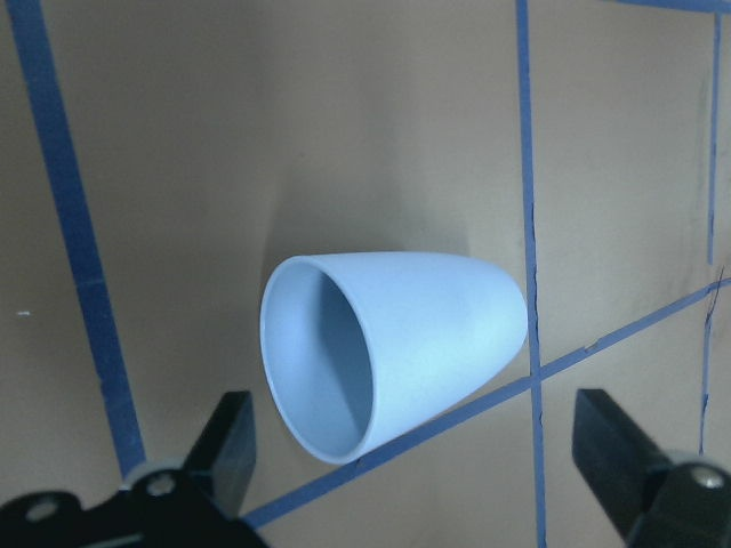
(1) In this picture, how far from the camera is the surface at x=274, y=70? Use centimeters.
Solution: 21.7 centimeters
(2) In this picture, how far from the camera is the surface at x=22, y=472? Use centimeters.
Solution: 17.8 centimeters
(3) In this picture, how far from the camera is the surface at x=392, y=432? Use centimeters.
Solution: 19.0 centimeters
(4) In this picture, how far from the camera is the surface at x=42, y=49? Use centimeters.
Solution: 17.1 centimeters
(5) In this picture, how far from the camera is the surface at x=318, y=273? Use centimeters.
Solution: 22.6 centimeters
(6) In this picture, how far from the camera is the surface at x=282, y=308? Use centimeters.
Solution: 22.2 centimeters
